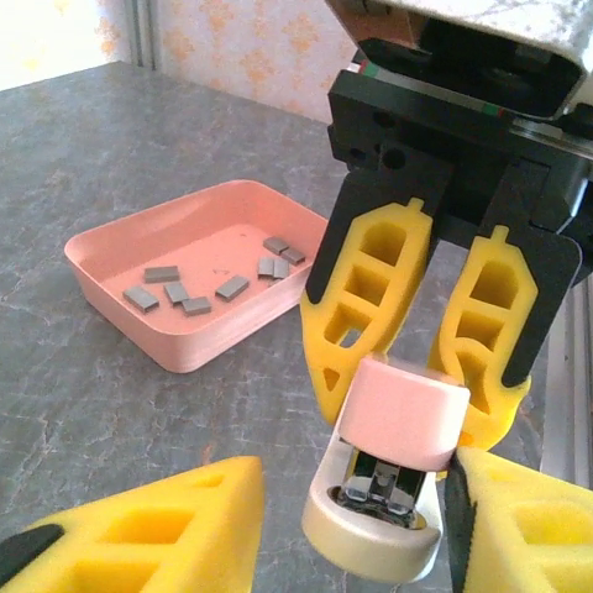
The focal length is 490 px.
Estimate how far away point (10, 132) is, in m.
0.532
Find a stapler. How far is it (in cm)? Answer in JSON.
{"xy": [403, 419], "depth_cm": 9.7}
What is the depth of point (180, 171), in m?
0.528
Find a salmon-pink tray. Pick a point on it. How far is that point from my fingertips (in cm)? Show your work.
Where the fingertips would meet: at (351, 477), depth ≈ 9.4 cm
Salmon-pink tray: at (192, 339), depth ≈ 29.4 cm
Forward = object depth - fingertip depth = 29.4 - 9.4 = 20.0 cm
Right of the fingertips ≈ -9.4 cm
Down from the fingertips ≈ -1.0 cm
Straight-line distance = √(forward² + right² + down²) = √(20.0² + (-9.4)² + (-1.0)²) = 22.1 cm
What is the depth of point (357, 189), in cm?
12.9
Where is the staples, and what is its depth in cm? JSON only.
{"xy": [179, 292], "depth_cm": 36.7}
